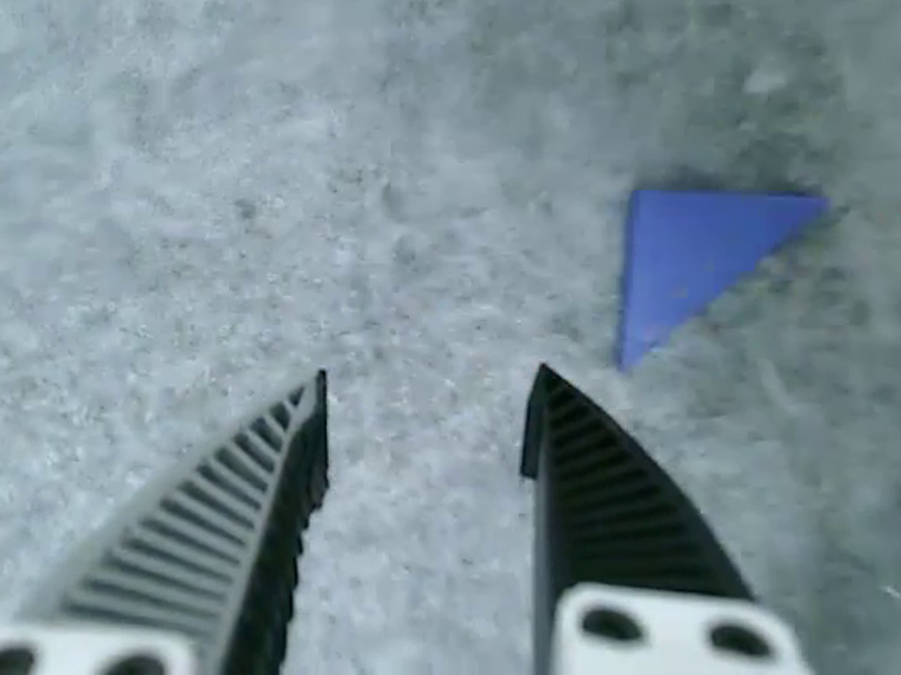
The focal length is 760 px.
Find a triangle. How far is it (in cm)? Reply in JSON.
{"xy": [696, 263], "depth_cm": 19.5}
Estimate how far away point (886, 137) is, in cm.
19.5
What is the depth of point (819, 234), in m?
0.200
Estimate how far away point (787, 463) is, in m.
0.220
